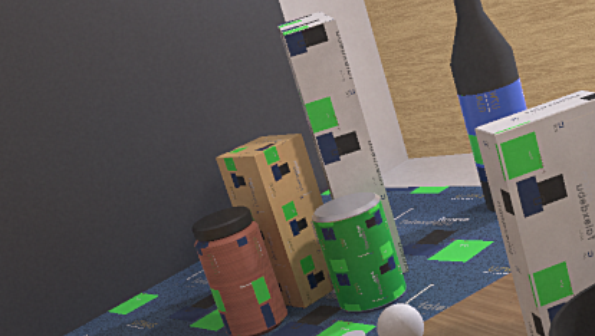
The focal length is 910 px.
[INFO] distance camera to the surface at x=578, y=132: 66.2 centimetres
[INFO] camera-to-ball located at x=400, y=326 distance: 79.5 centimetres
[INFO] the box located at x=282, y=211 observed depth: 97.7 centimetres
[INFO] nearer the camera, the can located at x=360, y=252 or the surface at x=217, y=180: the can located at x=360, y=252
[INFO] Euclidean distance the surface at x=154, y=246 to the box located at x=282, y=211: 33.5 centimetres
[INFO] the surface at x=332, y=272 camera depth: 93.3 centimetres
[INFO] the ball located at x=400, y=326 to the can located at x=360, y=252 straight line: 13.0 centimetres
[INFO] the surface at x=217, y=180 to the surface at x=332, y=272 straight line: 42.9 centimetres
